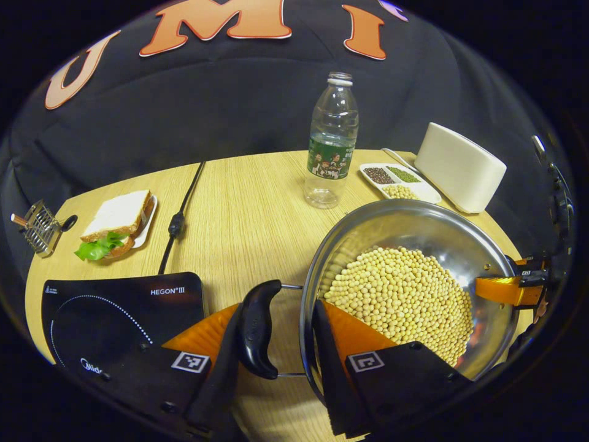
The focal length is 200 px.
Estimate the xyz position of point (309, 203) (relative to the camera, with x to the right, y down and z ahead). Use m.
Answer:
(0.022, -0.028, 0.277)

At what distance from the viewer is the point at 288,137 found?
470mm

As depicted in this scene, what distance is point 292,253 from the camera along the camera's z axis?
0.697 ft

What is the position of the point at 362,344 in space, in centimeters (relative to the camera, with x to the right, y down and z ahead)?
(3.7, 7.1, 7.9)

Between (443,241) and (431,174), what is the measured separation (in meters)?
0.236

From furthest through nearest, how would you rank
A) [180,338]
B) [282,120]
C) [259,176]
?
[282,120] → [259,176] → [180,338]

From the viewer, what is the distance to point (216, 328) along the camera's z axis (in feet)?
0.317

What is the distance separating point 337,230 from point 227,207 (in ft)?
0.548

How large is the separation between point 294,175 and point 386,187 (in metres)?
0.161

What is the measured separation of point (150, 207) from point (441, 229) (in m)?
0.405

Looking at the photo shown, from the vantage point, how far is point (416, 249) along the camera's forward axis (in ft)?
0.700

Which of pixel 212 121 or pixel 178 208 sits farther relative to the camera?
pixel 212 121

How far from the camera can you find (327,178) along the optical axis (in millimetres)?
244

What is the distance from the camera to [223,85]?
317mm

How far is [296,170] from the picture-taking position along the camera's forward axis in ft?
1.163

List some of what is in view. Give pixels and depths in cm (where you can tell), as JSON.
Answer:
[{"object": "flat black induction cooktop", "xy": [118, 312]}, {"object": "round stainless-steel pot", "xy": [430, 228], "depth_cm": 20.2}, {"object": "light wooden table", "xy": [246, 208], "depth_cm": 26.4}]

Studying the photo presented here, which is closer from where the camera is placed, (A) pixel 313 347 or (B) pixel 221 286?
(A) pixel 313 347

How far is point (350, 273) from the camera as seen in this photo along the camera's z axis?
190 mm
